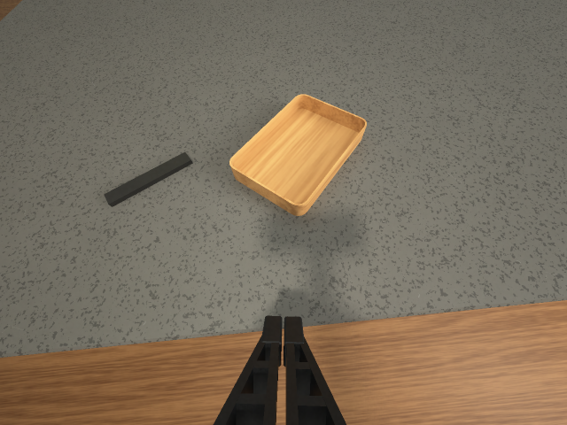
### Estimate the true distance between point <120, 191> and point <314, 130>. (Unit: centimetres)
~19.5 cm

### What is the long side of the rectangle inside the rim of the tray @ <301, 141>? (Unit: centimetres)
~11.6 cm

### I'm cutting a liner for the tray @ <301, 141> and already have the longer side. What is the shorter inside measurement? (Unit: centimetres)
~7.8 cm

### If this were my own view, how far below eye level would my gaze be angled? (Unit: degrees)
~62°

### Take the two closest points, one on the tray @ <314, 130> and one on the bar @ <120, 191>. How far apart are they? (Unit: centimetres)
~4.4 cm

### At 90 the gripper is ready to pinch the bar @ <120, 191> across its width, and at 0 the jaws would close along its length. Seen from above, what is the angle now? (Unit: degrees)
~39°

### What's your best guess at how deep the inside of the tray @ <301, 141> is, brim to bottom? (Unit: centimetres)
~1.6 cm

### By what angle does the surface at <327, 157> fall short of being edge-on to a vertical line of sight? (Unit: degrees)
~90°

